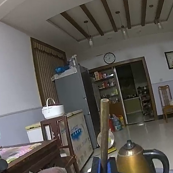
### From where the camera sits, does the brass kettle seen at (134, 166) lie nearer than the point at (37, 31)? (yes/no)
yes

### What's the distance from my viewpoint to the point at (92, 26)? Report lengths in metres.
~3.492 metres

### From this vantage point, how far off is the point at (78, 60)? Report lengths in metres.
~4.952 metres

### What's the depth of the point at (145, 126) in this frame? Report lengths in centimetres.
~371.8 centimetres

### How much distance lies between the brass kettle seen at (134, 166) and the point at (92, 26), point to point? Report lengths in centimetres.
~354.0 centimetres

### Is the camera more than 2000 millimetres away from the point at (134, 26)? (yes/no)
yes

